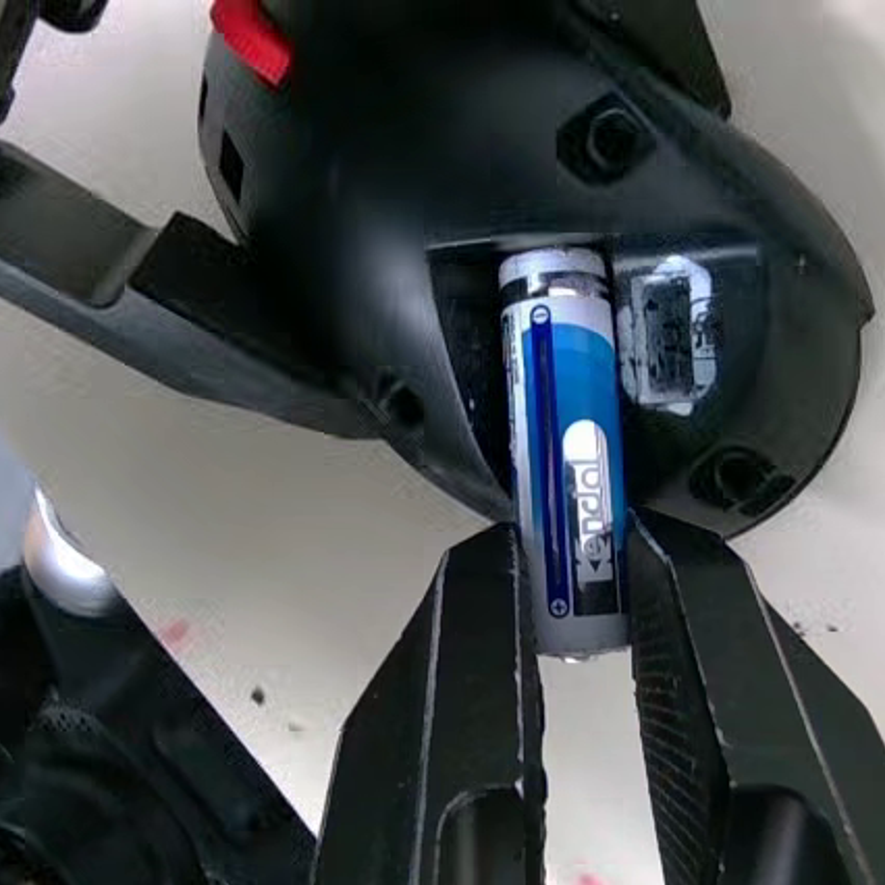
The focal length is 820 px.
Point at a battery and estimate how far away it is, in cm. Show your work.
Pixel: (557, 316)
Endpoints: (553, 249), (581, 657)
Apparent size = √((581 − 553)² + (657 − 249)²) = 409 px
Real size ≈ 4.8 cm
Depth = focal length × real size / apparent size = 820 × 4.8 / 409 = 9.6 cm
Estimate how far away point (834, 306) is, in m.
0.097
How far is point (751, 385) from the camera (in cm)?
9.8
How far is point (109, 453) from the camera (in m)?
0.181
